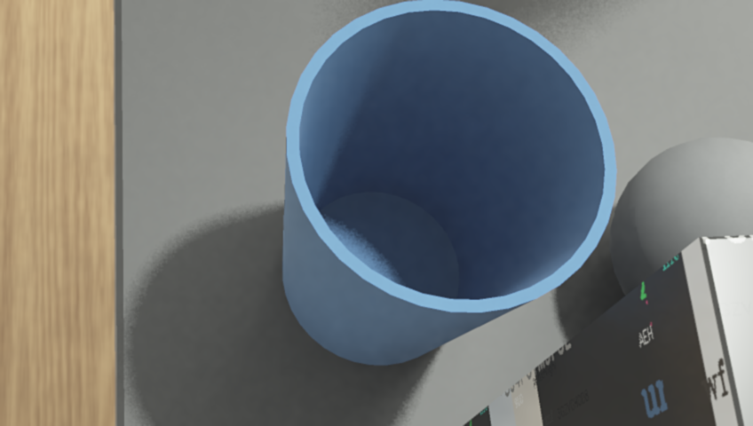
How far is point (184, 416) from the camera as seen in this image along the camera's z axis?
0.38 meters

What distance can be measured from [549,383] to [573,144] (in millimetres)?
63

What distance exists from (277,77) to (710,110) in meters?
0.15

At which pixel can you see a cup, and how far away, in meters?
[437,178], 0.394 meters

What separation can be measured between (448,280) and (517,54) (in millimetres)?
91

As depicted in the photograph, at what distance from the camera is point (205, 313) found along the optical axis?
387mm

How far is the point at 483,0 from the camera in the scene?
17.57 inches

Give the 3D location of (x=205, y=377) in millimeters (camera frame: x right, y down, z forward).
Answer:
(-49, 48, 381)

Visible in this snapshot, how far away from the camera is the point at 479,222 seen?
38.8 centimetres

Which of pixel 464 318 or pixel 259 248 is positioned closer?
pixel 464 318

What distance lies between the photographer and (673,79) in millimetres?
450

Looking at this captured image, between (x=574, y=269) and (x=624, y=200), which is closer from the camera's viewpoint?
(x=574, y=269)

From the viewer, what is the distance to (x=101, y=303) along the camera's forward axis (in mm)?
1269

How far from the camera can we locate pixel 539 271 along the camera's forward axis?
0.33 meters

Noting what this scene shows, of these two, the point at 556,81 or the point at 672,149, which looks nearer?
the point at 556,81

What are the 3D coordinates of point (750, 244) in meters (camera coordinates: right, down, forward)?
(0.068, 0.006, 0.239)

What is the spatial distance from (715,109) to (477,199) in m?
0.11

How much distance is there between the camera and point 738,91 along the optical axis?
45.4 cm
